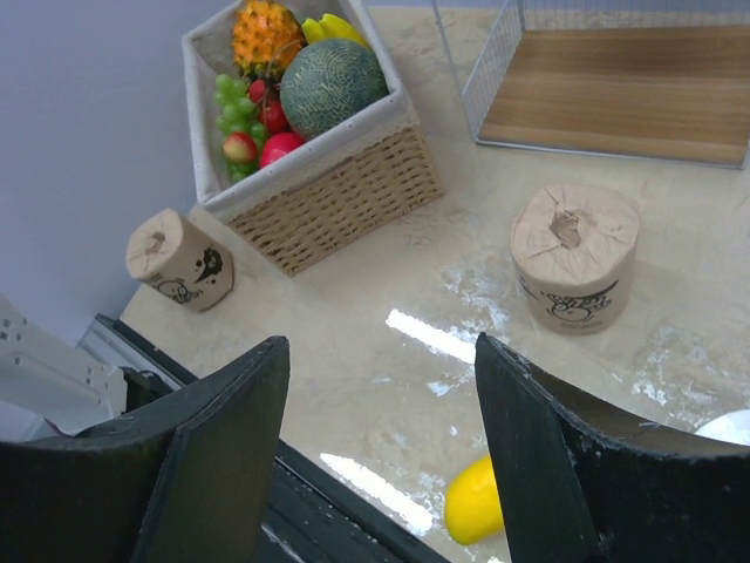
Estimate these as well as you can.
To hold on to the tan paper towel roll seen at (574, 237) for as long as possible while panning, which way should the camera go, left or right?

right

Which direction, right or left, do you sweep the tan paper towel roll to get it closer to the gripper, as the camera sees it?

left

